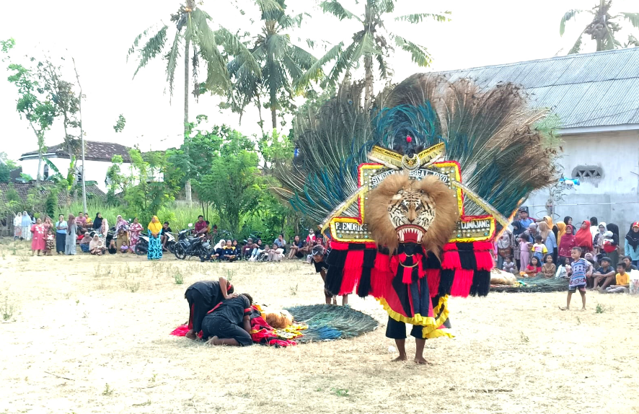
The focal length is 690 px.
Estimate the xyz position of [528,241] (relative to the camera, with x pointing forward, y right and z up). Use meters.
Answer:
(14.71, 4.43, -0.74)

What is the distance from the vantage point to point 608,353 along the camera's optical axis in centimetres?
733

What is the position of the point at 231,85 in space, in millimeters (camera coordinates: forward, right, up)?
(29141, -3682, 5106)

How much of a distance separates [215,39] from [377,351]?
73.6 ft

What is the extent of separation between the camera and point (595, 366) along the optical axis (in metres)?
6.75

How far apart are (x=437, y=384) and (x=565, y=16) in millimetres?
27656

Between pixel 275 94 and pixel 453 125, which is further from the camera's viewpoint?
pixel 275 94

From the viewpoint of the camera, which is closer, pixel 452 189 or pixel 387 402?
pixel 387 402

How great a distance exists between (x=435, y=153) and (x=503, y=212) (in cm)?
97

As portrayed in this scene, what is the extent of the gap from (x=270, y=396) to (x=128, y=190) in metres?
20.1

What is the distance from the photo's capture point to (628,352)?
7.37 m

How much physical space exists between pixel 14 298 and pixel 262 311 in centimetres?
543

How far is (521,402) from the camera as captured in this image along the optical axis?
18.3 feet

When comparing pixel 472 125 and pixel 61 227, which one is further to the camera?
pixel 61 227

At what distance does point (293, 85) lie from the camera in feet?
88.3

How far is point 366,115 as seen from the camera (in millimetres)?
7934

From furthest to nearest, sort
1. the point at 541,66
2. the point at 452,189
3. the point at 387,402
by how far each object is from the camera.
the point at 541,66 > the point at 452,189 > the point at 387,402

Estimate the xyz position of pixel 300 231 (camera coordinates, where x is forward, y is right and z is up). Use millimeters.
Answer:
(22578, -622, -810)

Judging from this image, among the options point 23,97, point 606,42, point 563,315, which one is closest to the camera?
point 563,315

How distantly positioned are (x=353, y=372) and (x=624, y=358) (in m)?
2.80

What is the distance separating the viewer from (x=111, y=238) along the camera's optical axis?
2377 centimetres

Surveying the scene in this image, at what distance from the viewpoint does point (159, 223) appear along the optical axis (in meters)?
20.8

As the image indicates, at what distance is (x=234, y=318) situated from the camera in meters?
8.09
